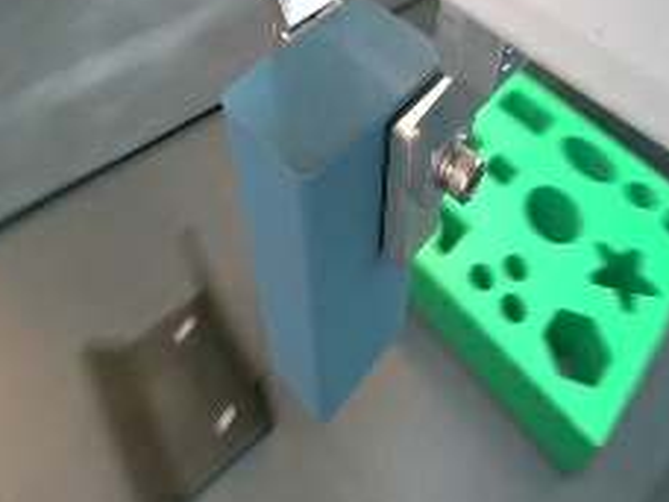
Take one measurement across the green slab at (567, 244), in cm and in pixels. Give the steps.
Physical size ≈ 23.1 cm
Opposite edges: (475, 368), (634, 156)
Size in pixels = √((634 - 475)² + (368 - 156)²) = 265 px
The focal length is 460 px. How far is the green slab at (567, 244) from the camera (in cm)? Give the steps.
Depth = focal length × physical size / size in pixels = 460 × 23.1 / 265 = 40.1 cm
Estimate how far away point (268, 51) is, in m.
0.55
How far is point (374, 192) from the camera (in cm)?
12.6
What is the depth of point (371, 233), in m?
0.14
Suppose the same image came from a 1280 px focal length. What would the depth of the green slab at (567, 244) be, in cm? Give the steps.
Depth = focal length × physical size / size in pixels = 1280 × 23.1 / 265 = 111.6 cm
